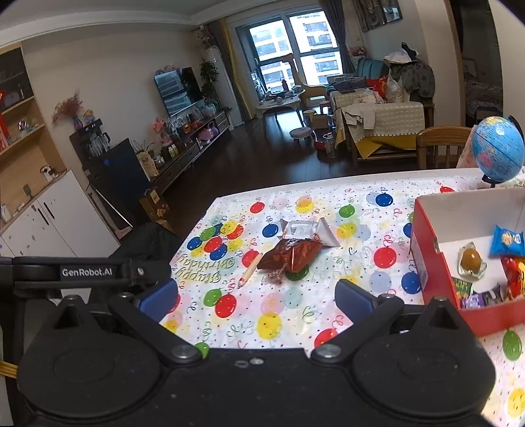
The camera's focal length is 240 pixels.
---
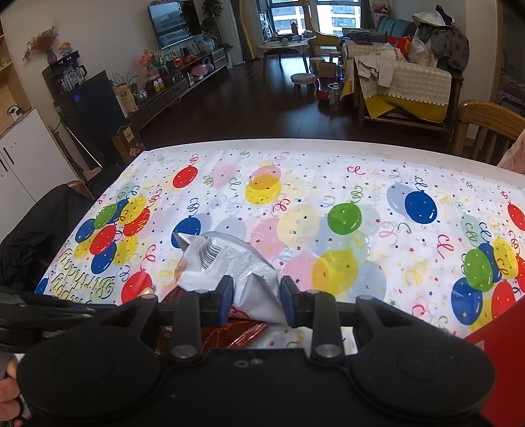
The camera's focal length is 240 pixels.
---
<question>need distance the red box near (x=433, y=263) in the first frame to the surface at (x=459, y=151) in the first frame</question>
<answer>The 3D distance between the red box near (x=433, y=263) in the first frame and the surface at (x=459, y=151) in the first frame comes to 0.79 m.</answer>
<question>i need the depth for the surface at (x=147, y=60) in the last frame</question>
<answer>Relative to the camera, the surface at (x=147, y=60) in the last frame sits at a depth of 2.25 m.</answer>
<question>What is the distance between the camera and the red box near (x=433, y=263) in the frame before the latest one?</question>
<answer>The red box near (x=433, y=263) in the frame before the latest one is at a depth of 0.27 m.</answer>
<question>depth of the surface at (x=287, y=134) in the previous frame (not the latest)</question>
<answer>Measured from the camera, the surface at (x=287, y=134) in the previous frame (not the latest) is 3.32 m away.</answer>
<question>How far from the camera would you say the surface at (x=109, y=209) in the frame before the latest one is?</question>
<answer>The depth at the surface at (x=109, y=209) in the frame before the latest one is 2.18 m.</answer>
